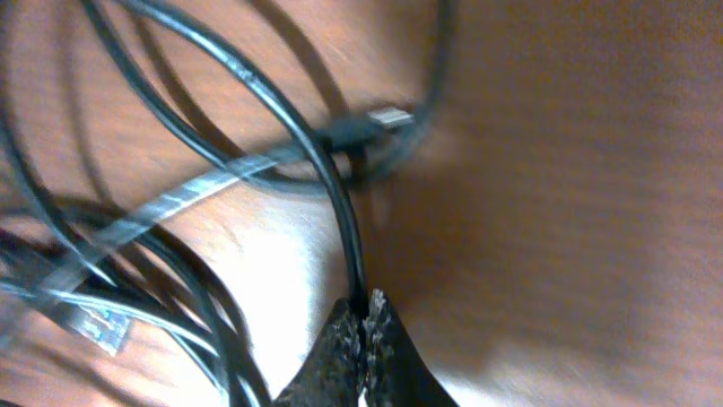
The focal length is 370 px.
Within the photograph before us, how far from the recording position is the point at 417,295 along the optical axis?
0.303 feet

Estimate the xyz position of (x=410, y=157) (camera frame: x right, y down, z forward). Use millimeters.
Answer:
(13, -11, 89)

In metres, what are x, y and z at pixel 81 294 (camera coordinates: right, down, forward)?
(-0.082, 0.027, 0.107)

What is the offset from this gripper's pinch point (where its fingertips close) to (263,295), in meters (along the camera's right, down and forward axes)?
(-0.025, -0.009, 0.005)

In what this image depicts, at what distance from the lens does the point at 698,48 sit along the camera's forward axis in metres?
0.077

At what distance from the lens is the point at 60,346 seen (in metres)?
0.113

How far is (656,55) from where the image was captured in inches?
3.08

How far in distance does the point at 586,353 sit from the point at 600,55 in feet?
0.225

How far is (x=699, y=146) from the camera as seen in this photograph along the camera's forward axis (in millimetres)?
79

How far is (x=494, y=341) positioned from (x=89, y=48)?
0.439 ft

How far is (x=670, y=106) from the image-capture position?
7.9cm

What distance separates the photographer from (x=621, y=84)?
8.0 cm

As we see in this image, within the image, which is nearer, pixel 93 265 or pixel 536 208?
pixel 536 208

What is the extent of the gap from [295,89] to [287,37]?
1.3 centimetres

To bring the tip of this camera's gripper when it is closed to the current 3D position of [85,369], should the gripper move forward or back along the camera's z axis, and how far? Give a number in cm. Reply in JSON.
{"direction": "forward", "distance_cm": 1.8}

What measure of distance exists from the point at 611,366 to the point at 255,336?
0.090m

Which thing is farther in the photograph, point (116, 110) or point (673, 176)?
point (116, 110)

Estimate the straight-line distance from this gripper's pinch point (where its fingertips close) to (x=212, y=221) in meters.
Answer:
0.050

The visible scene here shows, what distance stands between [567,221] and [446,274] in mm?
30

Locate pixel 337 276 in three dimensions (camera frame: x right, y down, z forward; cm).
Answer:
(-0.5, 1.9, 9.5)

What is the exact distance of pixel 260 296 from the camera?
0.100 meters

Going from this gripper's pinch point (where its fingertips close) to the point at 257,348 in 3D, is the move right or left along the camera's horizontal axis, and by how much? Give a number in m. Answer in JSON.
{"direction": "left", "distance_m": 0.028}

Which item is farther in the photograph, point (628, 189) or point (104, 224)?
point (104, 224)

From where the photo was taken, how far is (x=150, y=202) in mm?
103

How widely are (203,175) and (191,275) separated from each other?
28 mm
